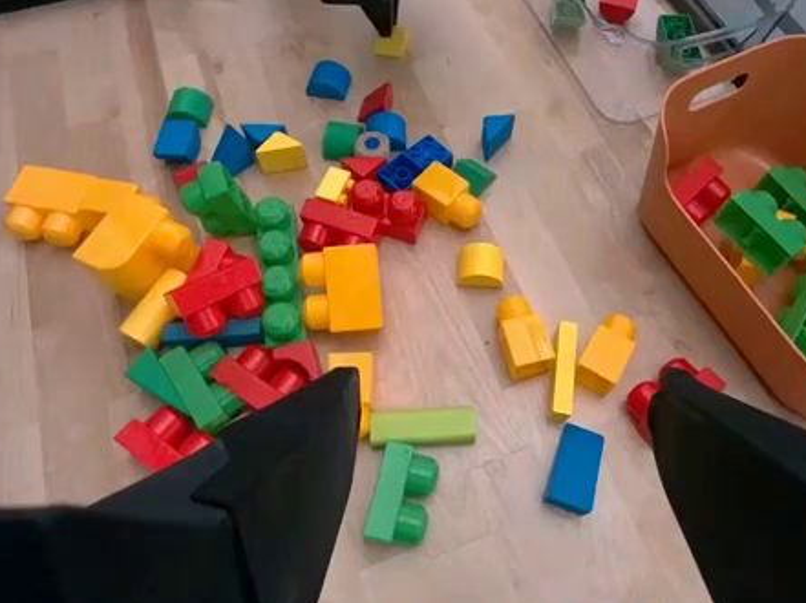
Measure the gap from the fingertips to the yellow block at 607,353. In meters, please. A rough figure will do. 0.34 m
